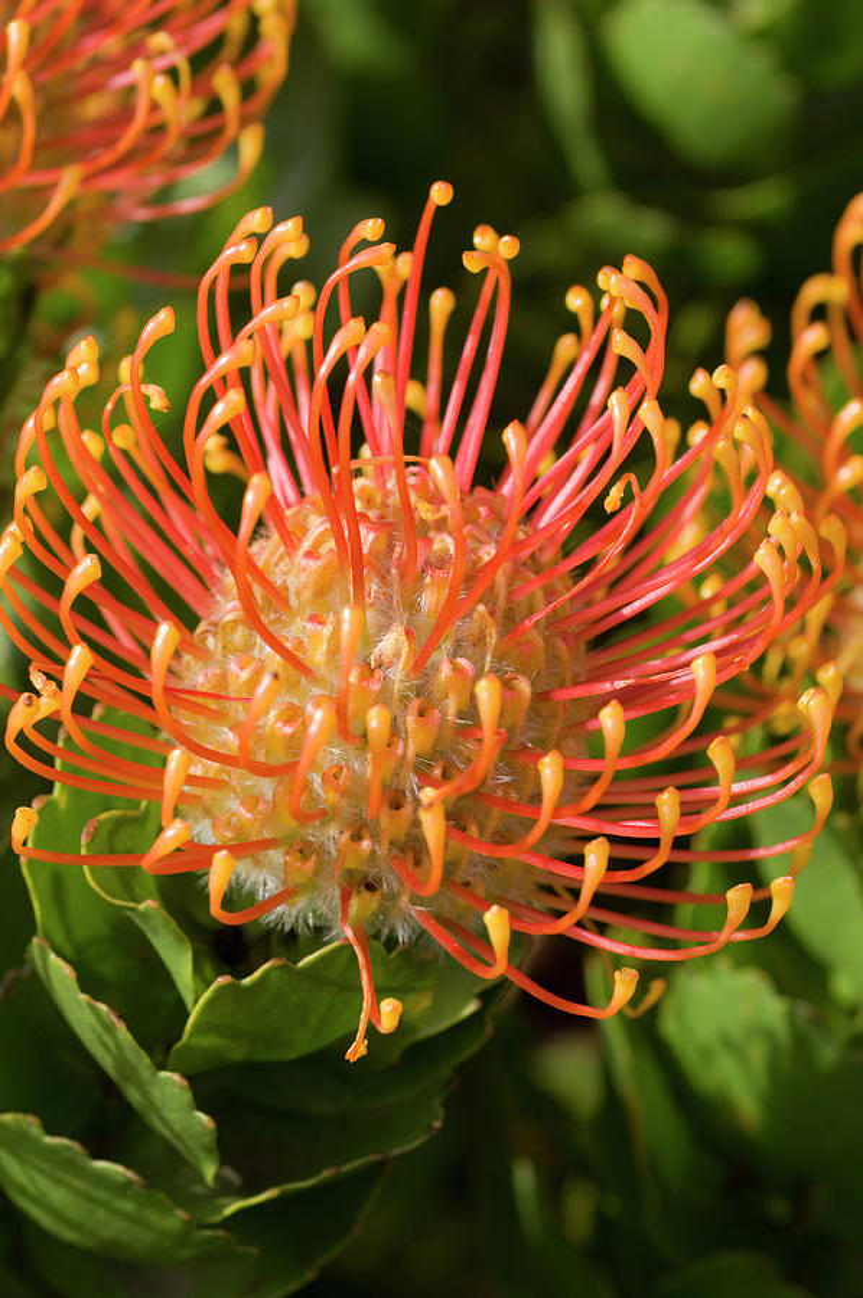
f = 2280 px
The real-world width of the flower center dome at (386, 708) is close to 45 millimeters.
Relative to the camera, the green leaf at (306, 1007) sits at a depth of 242 millimeters.
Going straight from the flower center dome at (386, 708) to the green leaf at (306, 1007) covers 33 millimeters.
